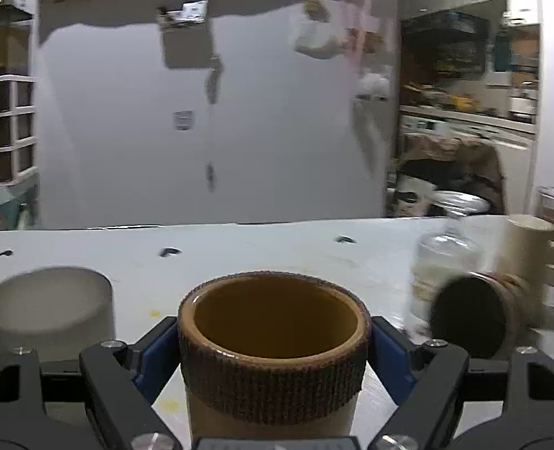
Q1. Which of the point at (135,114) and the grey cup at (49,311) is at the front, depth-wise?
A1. The grey cup at (49,311)

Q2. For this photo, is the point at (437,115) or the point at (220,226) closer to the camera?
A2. The point at (220,226)

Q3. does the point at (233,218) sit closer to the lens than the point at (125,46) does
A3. No

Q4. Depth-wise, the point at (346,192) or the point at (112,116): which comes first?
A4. The point at (112,116)

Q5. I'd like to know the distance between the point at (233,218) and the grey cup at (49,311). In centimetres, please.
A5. 111.6cm

